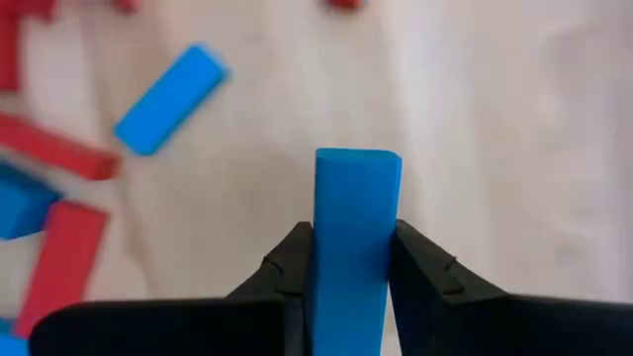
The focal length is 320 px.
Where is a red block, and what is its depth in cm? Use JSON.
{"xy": [75, 222], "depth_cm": 19.0}
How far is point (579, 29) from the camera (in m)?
0.211
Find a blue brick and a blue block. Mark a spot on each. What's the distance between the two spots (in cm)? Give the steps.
Blue brick: at (30, 197), depth ≈ 18.2 cm
Blue block: at (152, 120), depth ≈ 19.0 cm
Gap in the image plane ≈ 8.1 cm
Depth gap = 19.0 − 18.2 = 0.8 cm
Straight-line distance = √(gap in the image plane² + depth gap²) = √(8.1² + 0.8²) = 8.1 cm
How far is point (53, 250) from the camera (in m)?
0.191
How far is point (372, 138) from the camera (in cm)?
21.0
